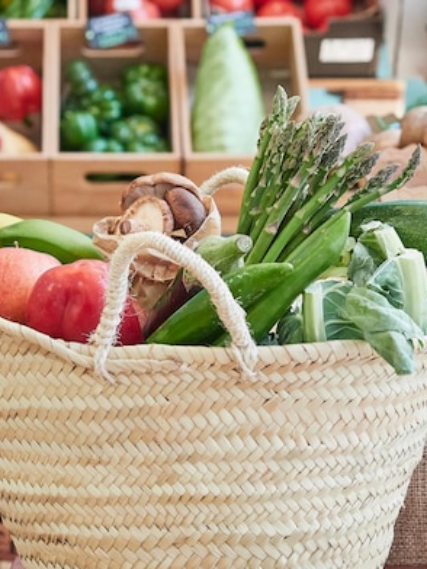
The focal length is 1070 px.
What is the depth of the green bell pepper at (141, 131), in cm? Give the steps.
Endpoints: (109, 139), (165, 139)
Physical size ≈ 15.3 cm
Size in pixels = 165 - 109 = 56 px
Depth = focal length · physical size / size in pixels = 1070 · 15.3 / 56 = 292.3 cm
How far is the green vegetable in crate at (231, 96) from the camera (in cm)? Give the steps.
Endpoints: (228, 23), (228, 154)
Physical size ≈ 35.7 cm
Size in pixels = 154 - 23 = 131 px
Depth = focal length · physical size / size in pixels = 1070 · 35.7 / 131 = 291.6 cm
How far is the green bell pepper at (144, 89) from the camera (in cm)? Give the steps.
Endpoints: (158, 63), (158, 122)
Physical size ≈ 16.8 cm
Size in pixels = 122 - 63 = 59 px
Depth = focal length · physical size / size in pixels = 1070 · 16.8 / 59 = 304.7 cm
